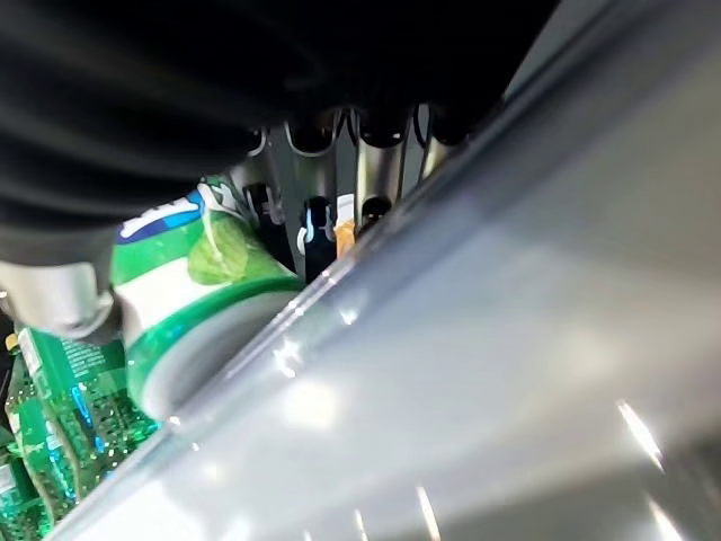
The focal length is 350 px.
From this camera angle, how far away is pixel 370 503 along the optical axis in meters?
0.12

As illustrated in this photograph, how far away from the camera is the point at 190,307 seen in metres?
0.09

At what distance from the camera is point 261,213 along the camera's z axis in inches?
4.64

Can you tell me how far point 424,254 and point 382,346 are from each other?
3.2 centimetres

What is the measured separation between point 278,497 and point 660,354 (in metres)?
0.13

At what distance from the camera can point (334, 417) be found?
11.8 centimetres

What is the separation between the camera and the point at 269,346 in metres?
0.11

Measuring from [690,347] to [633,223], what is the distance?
3.6 cm

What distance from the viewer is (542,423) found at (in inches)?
4.20

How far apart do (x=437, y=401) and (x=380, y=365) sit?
2.1 cm

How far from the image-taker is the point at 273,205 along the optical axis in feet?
0.39

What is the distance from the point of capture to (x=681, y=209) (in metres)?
0.09

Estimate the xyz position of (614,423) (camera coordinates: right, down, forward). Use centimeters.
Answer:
(7.8, 3.9, 10.2)

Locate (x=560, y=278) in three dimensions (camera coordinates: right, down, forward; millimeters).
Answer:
(62, -3, 103)

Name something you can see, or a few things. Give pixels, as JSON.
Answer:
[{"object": "tub", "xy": [185, 298]}]
